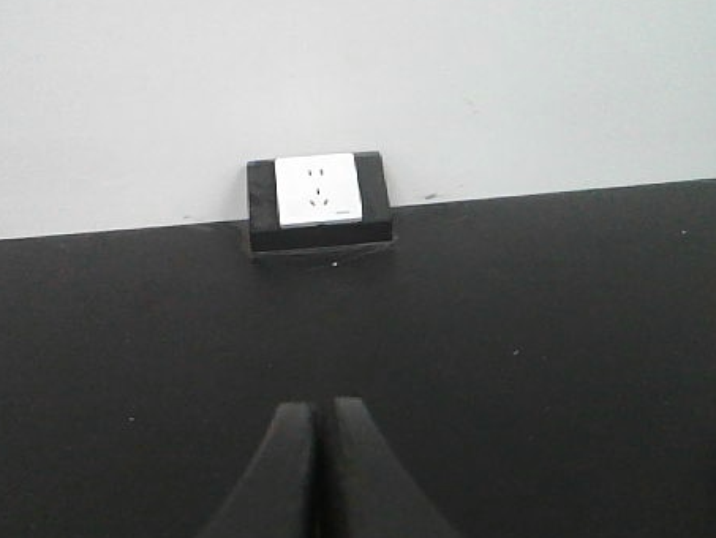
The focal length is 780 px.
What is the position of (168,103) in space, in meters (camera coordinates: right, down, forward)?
(-0.197, -0.171, 0.791)

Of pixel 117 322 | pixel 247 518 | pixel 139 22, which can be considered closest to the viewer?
pixel 247 518

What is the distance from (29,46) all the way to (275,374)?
0.426 metres

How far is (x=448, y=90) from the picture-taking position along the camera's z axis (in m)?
0.820

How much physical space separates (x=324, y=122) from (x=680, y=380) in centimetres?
43.5

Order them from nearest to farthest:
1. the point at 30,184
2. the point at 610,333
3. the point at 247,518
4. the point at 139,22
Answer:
the point at 247,518 → the point at 610,333 → the point at 139,22 → the point at 30,184

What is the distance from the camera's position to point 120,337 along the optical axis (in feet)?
2.128

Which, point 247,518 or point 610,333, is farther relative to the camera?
point 610,333

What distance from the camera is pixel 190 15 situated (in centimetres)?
75.3

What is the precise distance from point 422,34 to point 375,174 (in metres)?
0.150

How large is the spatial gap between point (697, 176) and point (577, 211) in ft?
0.554

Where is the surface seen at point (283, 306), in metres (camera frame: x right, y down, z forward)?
(-0.067, 0.033, 0.688)

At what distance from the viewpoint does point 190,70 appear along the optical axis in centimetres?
77.8

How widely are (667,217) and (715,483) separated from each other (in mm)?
394

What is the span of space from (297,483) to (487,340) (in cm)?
54.8

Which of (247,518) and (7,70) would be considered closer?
(247,518)

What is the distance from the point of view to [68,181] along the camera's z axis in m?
0.816

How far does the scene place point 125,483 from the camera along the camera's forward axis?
1.623 ft

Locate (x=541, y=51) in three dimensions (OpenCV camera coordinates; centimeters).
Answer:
(18.9, -22.6, 81.2)

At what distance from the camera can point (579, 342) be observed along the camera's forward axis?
2.024 feet

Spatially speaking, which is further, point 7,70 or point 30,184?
point 30,184

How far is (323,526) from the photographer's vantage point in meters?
0.104

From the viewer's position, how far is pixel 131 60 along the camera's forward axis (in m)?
0.767
